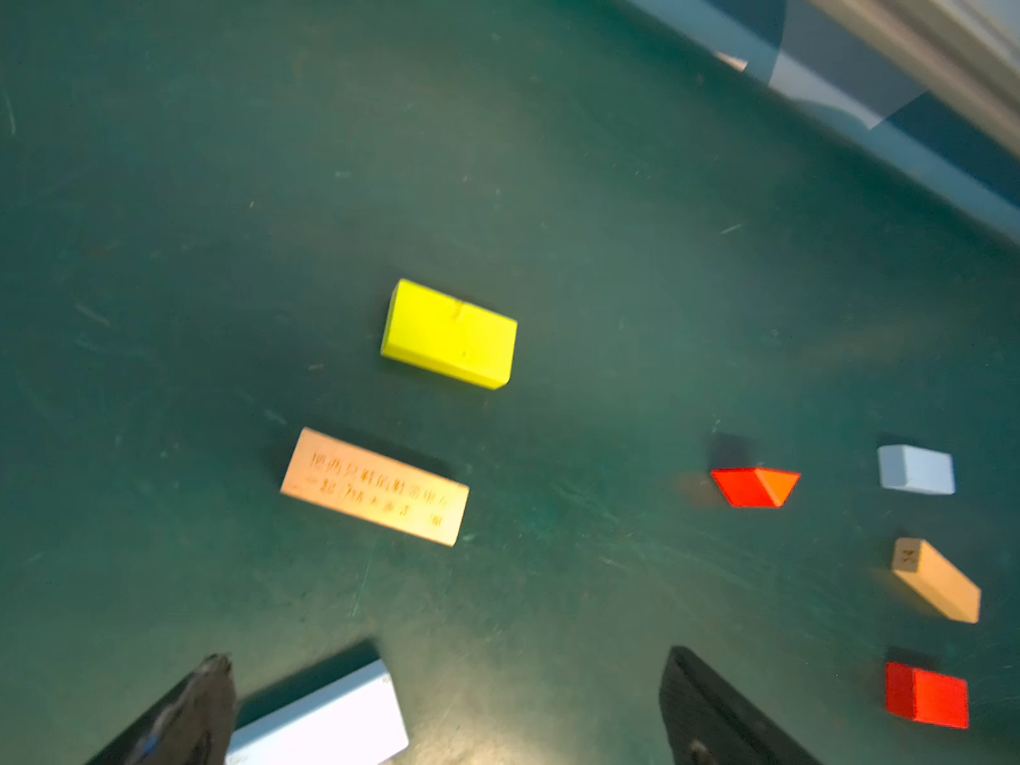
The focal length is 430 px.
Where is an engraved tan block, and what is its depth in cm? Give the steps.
Position in the image: (338, 476)
Opposite edges: (291, 459), (461, 519)
Size in the image = √((461 - 291)² + (519 - 459)²) = 180 px
Actual size ≈ 7.3 cm
Depth = focal length × actual size / size in the image = 430 × 7.3 / 180 = 17.4 cm
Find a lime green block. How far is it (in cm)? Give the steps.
Position in the image: (444, 336)
Opposite edges: (388, 316), (512, 354)
Size in the image = √((512 - 388)² + (354 - 316)²) = 130 px
Actual size ≈ 5.8 cm
Depth = focal length × actual size / size in the image = 430 × 5.8 / 130 = 19.2 cm
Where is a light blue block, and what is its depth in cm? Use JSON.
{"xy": [916, 468], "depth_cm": 30.3}
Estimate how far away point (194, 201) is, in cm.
17.8
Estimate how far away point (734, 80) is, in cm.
31.4
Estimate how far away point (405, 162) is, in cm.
21.3
